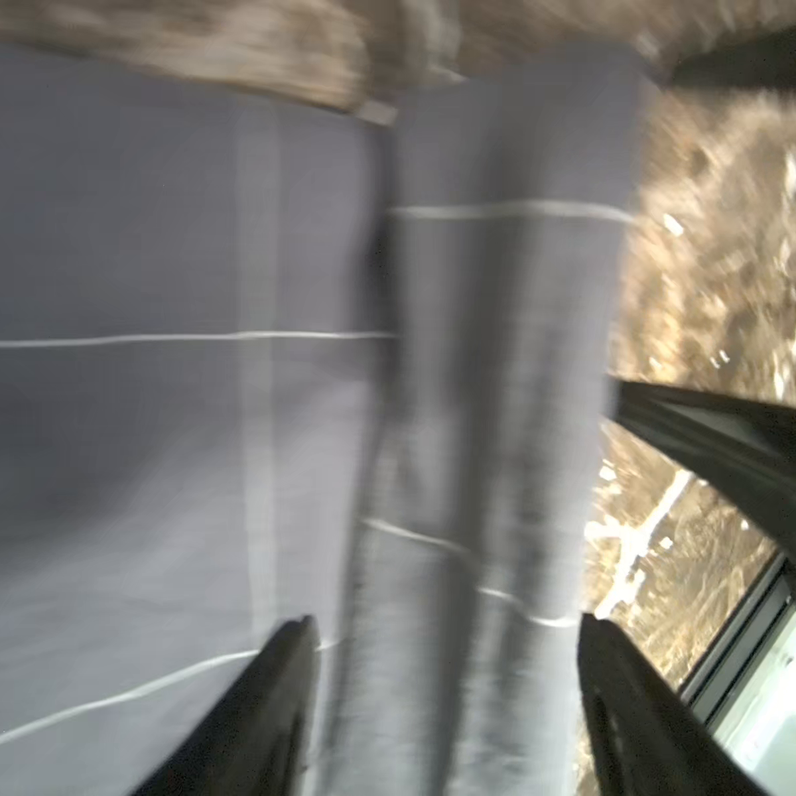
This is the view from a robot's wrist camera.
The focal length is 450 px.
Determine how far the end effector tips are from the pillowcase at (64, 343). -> around 11.7 cm
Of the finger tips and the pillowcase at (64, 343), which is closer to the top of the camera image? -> the pillowcase at (64, 343)
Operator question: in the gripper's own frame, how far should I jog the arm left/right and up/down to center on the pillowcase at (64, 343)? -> left 9.8 cm, up 4.7 cm
